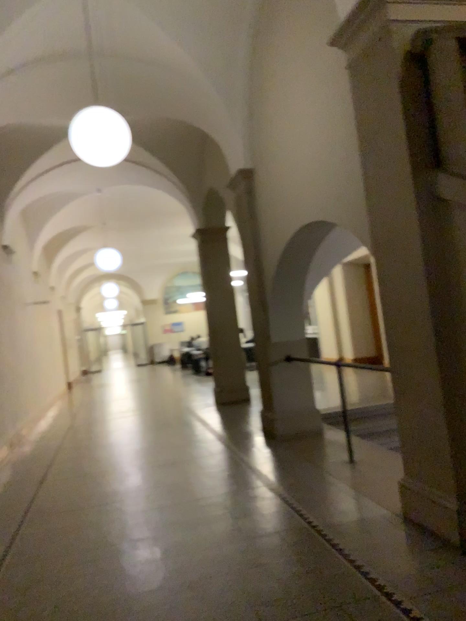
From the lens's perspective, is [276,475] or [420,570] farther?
[276,475]

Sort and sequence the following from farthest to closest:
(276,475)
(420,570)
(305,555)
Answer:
1. (276,475)
2. (305,555)
3. (420,570)

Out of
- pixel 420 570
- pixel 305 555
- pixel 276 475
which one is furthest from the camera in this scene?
pixel 276 475

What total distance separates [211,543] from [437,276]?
2215 mm

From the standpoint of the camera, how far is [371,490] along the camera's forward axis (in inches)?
161

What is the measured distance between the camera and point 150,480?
4.97m

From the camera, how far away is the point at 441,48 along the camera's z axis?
2.92 metres

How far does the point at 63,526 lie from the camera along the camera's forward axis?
4.04 metres

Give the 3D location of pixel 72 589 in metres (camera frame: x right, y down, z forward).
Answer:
(-0.93, 1.67, 3.04)

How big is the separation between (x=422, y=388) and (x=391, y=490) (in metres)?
1.28

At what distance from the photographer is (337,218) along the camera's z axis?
4.39 metres

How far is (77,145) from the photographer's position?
14.4 ft

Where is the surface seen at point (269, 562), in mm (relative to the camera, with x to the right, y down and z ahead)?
(221, 1525, 3064)

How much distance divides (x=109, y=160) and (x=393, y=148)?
2.49 m

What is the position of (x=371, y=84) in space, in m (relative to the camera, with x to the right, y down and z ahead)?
(0.90, -1.42, 3.37)

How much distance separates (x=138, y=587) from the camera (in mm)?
2973

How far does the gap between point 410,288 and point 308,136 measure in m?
2.18

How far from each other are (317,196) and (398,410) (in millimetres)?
2116

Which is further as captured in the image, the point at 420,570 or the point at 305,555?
the point at 305,555

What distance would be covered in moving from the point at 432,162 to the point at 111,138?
106 inches

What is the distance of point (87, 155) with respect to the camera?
4426mm

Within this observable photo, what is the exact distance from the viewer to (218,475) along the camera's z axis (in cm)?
491
